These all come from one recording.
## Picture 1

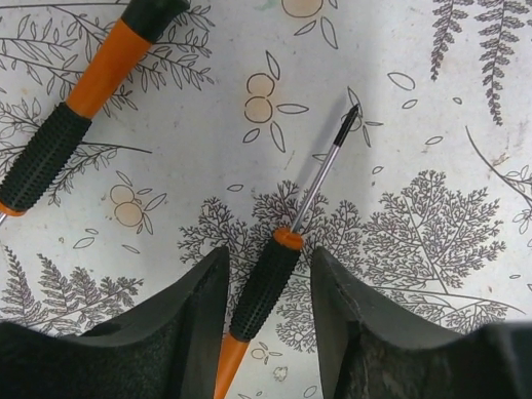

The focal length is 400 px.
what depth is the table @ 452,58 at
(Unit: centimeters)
13 cm.
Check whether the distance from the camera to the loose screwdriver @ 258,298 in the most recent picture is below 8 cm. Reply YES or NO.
NO.
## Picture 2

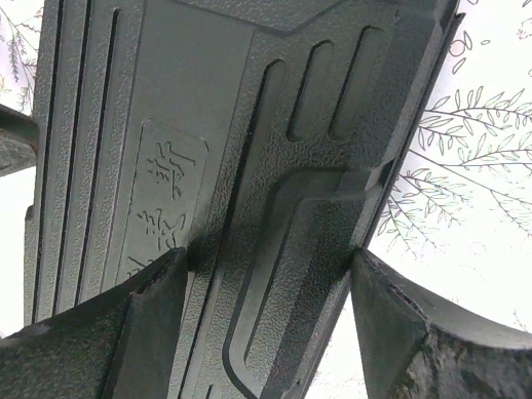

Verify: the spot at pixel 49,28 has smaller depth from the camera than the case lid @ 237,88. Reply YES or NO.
NO.
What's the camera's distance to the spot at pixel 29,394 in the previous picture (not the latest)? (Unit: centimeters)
3 cm.
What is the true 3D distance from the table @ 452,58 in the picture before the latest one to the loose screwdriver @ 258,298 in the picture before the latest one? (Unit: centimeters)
11 cm.
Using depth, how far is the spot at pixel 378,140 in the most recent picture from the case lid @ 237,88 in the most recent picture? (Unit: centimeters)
5 cm.
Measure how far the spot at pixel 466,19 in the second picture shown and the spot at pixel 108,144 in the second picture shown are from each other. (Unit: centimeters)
14 cm.
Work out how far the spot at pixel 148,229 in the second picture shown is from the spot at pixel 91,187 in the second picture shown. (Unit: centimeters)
3 cm.
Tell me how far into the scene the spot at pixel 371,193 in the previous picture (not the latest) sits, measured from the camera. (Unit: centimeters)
14 cm.
